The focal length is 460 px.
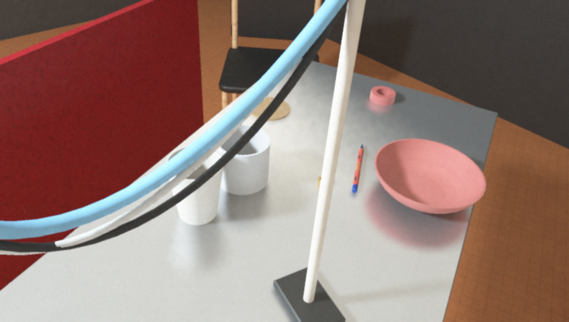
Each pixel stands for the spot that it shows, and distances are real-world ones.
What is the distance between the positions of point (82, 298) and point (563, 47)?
2.58m

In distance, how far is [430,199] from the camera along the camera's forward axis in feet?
2.62

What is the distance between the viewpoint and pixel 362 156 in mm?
878

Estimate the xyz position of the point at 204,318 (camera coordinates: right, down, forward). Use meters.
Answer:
(-0.102, 0.203, 0.593)

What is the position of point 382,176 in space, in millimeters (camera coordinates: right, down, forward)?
(172, 27, 811)

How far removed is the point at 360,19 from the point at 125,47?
858mm

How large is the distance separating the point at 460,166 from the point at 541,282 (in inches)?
50.31

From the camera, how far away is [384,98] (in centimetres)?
103.6

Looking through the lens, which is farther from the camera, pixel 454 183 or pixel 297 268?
pixel 454 183

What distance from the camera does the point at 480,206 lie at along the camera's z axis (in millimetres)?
2132

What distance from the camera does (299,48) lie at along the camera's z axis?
0.36 m

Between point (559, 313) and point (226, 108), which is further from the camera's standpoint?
point (559, 313)

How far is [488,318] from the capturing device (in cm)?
166.1

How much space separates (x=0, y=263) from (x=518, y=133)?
259.6cm

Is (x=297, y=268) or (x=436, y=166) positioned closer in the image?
(x=297, y=268)

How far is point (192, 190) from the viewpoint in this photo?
0.39 meters

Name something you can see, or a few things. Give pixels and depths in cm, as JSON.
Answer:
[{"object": "bowl", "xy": [429, 176], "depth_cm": 84.8}, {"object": "mug", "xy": [246, 167], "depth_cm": 74.5}, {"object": "pen", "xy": [357, 170], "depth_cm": 84.0}]

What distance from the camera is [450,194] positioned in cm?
81.0
